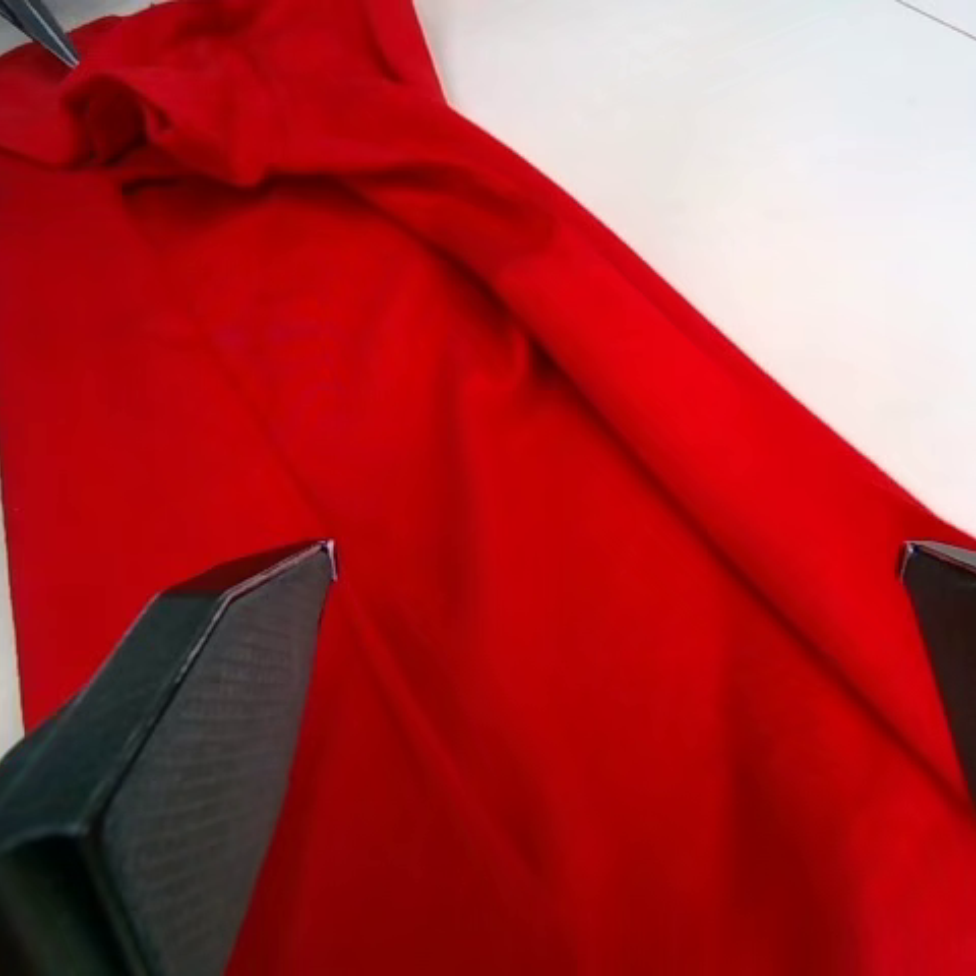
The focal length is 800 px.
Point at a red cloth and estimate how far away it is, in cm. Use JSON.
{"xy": [625, 726], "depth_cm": 15.0}
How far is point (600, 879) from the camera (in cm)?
13.1
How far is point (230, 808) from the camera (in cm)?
7.1
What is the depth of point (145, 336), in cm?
23.9
